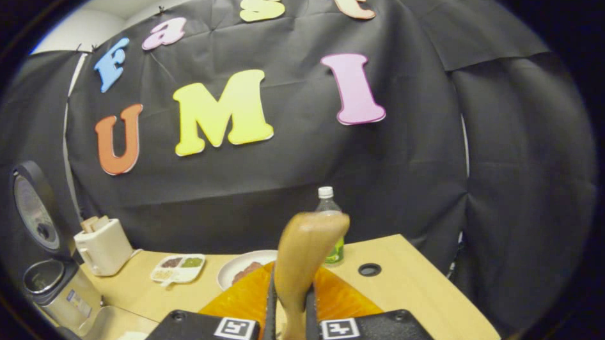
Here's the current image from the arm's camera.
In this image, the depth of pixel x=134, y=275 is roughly 36 cm.
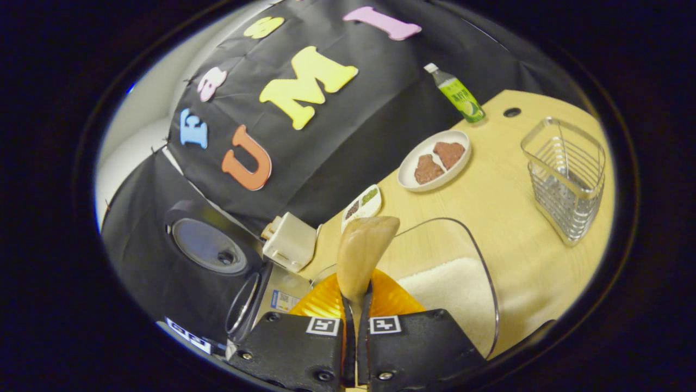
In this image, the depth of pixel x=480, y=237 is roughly 18 cm.
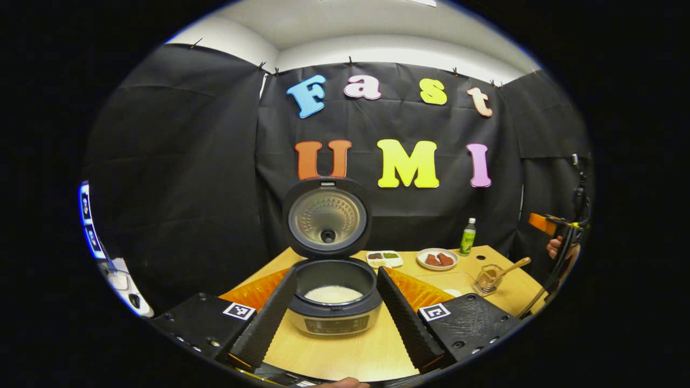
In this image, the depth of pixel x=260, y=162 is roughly 86 cm.
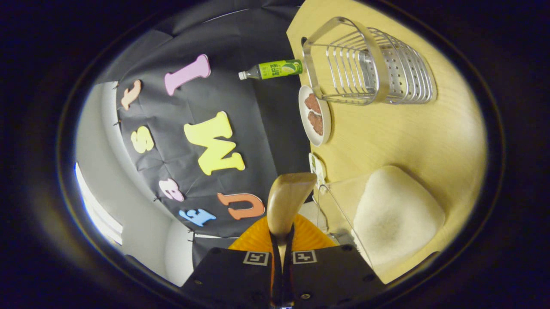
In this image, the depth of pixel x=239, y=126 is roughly 61 cm.
